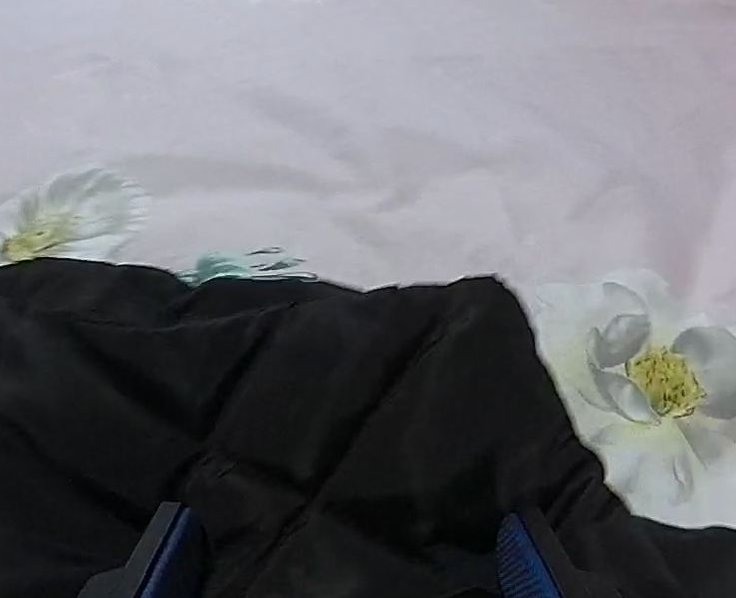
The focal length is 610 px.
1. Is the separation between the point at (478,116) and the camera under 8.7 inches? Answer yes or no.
no
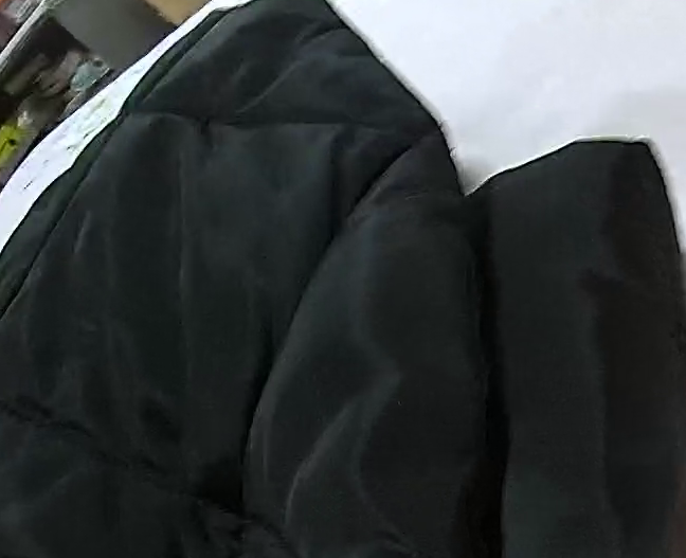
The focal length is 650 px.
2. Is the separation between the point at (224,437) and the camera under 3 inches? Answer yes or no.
no
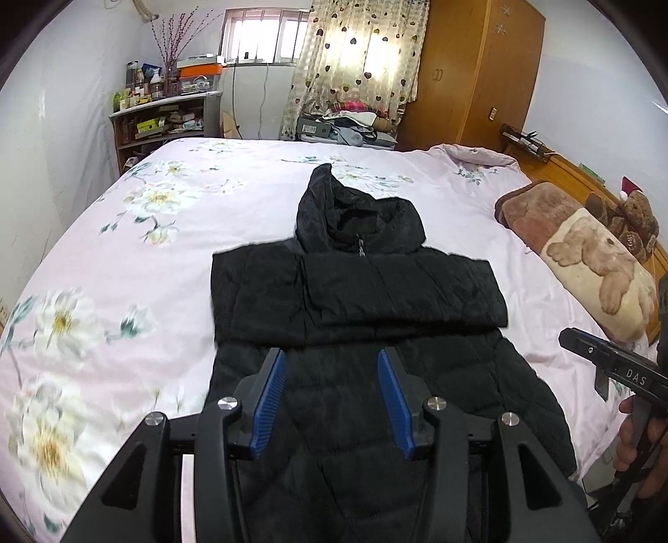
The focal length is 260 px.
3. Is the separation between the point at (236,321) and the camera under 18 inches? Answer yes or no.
yes
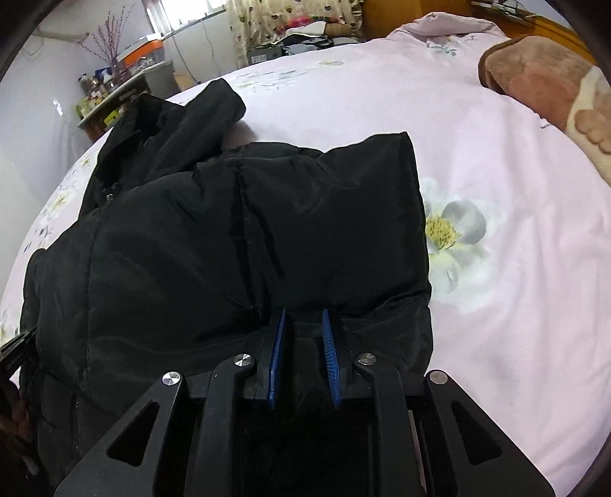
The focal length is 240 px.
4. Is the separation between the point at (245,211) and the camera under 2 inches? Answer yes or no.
no
